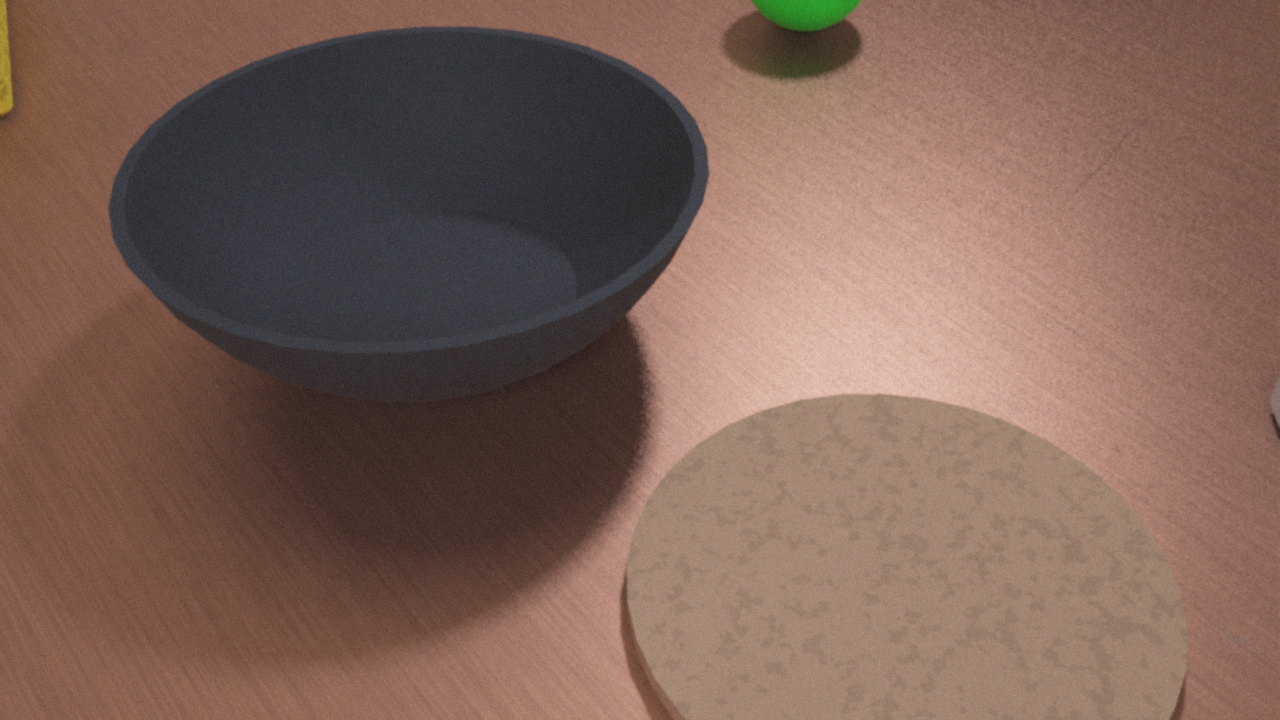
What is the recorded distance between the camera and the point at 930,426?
0.27 meters

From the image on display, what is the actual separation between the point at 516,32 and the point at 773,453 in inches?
5.04

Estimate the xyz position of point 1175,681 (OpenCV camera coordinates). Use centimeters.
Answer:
(8.9, 5.4, 22.3)

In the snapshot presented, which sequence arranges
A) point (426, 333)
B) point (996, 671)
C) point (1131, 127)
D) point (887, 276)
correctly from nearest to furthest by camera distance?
point (996, 671), point (426, 333), point (887, 276), point (1131, 127)

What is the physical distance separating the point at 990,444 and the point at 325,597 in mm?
131

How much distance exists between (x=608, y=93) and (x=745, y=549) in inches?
4.82

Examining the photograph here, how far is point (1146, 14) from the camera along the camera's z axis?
0.42 meters

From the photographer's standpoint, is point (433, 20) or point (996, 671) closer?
point (996, 671)

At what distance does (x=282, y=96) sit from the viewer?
1.039 ft

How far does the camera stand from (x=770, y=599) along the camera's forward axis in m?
0.24

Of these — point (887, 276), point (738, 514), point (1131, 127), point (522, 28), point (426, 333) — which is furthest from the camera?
point (522, 28)

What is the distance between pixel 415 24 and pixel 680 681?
0.26 m

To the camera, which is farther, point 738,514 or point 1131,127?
point 1131,127

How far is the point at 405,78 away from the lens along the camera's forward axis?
0.33 meters

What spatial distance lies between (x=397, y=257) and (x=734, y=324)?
8.1 cm

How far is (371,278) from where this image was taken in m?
0.31

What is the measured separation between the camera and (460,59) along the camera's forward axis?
1.074ft

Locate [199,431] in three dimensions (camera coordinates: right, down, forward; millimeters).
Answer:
(-90, 15, 275)

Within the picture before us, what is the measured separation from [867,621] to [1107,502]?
57 mm

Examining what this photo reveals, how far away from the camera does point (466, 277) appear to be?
30.8cm

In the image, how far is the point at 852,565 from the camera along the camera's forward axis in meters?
0.24

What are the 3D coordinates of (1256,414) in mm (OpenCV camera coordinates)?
(128, 11, 279)

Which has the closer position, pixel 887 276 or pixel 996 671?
pixel 996 671
